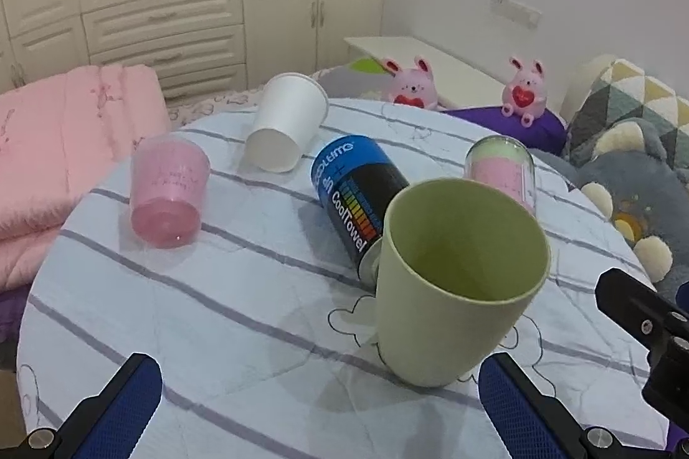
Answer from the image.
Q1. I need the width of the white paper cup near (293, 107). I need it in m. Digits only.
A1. 0.06

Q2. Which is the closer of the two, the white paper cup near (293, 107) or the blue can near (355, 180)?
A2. blue can

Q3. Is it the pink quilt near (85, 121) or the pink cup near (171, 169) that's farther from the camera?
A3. pink quilt

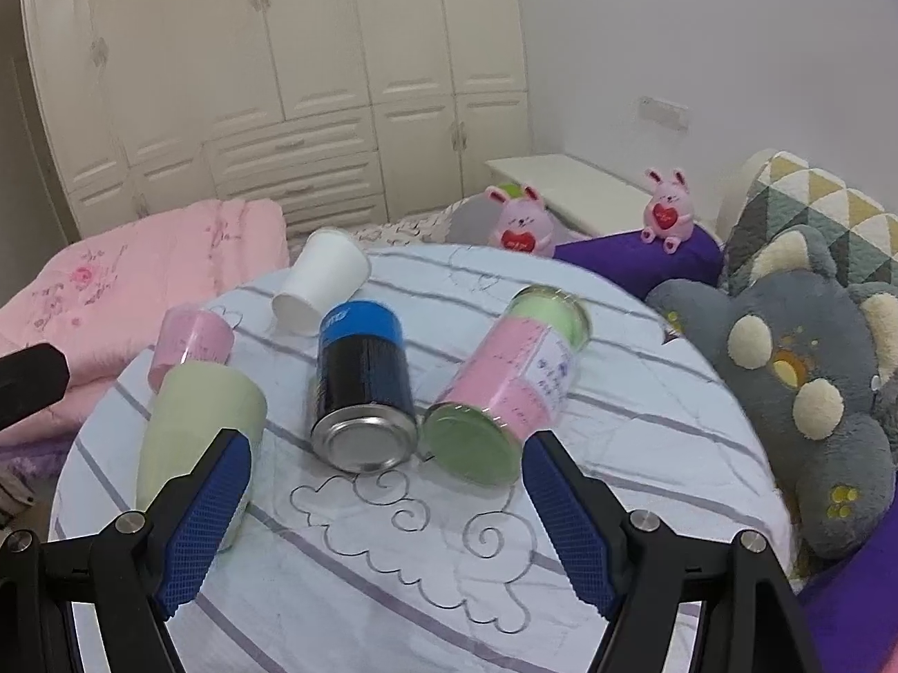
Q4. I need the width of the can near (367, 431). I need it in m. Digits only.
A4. 0.06

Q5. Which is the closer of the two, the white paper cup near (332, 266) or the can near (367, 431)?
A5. can

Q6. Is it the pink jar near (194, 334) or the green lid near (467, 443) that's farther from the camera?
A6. pink jar

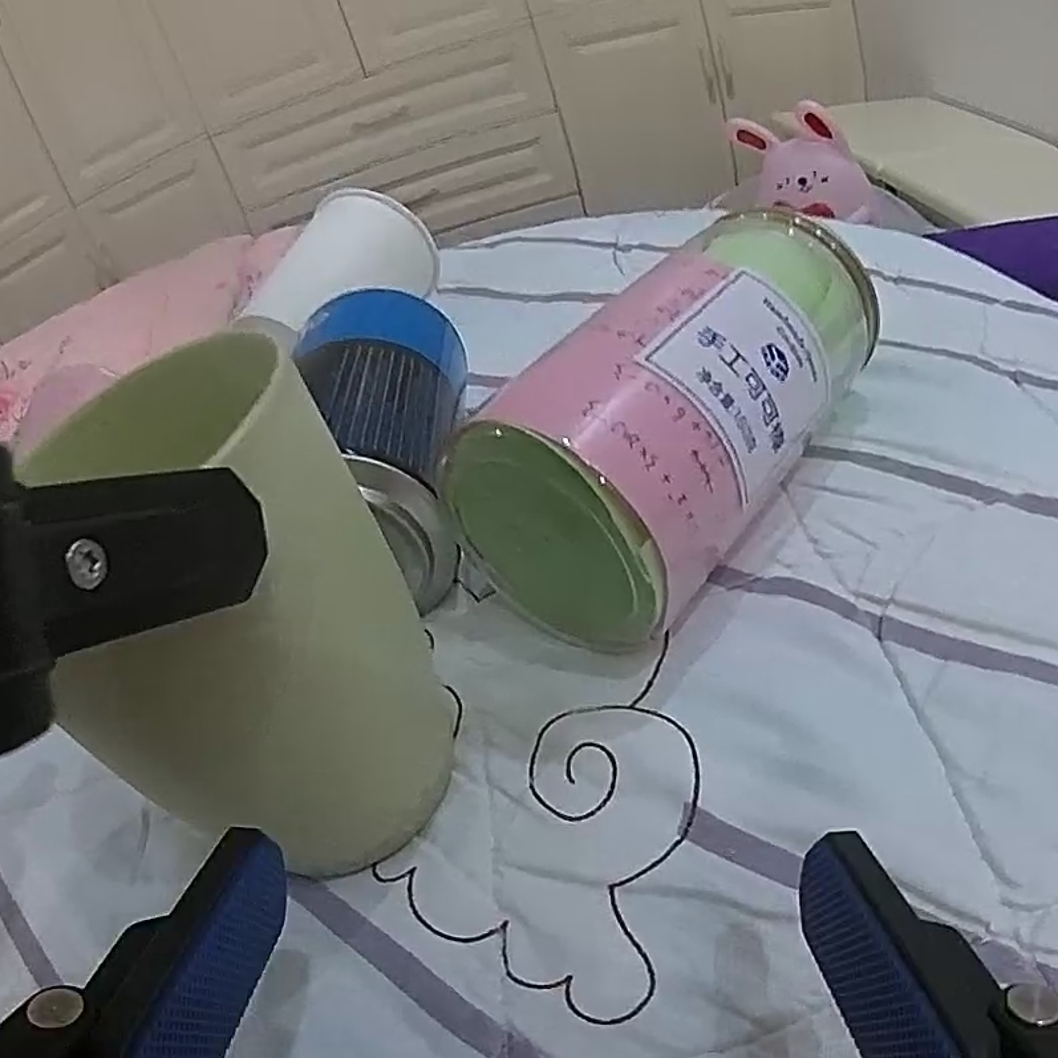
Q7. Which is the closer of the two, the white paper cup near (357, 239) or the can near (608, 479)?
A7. can

